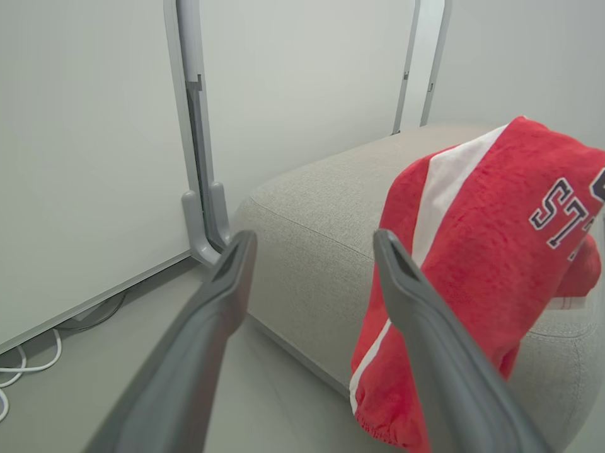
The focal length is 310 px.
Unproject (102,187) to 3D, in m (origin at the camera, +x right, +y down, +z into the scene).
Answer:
(-0.388, -0.076, 0.617)

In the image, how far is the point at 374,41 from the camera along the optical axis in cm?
111.8

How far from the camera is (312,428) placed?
530mm

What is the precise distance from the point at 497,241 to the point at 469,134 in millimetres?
832

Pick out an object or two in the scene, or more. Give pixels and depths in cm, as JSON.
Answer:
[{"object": "garment", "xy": [488, 239], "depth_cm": 15.6}, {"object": "seat", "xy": [312, 214], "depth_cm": 46.4}]

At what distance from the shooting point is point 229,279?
8.4cm

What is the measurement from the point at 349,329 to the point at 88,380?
20.81 inches

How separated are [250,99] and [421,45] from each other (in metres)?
0.973

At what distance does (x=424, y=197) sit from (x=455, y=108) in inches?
54.97

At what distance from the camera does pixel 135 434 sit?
52mm

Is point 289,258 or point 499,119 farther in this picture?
point 499,119

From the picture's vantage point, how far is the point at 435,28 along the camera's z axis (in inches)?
49.12

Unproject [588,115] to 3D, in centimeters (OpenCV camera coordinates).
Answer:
(103.2, -40.1, 99.2)

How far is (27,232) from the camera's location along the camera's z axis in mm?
548

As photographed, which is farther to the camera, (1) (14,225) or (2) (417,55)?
(2) (417,55)

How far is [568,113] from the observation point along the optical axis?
3.397 feet

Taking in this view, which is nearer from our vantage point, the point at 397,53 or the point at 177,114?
the point at 177,114

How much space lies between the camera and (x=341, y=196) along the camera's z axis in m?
0.486
